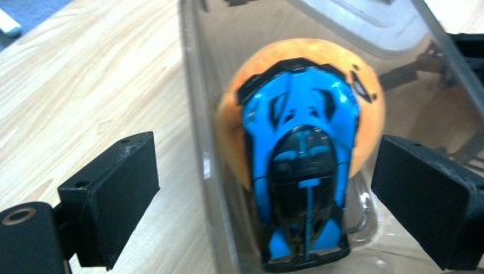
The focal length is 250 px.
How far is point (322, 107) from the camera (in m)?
0.13
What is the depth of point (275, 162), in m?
0.14
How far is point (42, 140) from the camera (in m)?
0.28
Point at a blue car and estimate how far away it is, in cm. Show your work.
Position in the image: (298, 102)
Edges: (250, 170), (351, 156)
Apparent size = √((351 − 250)² + (170 − 156)²) = 102 px
Physical size ≈ 5.7 cm
Distance = focal length × physical size / apparent size = 250 × 5.7 / 102 = 14.0 cm
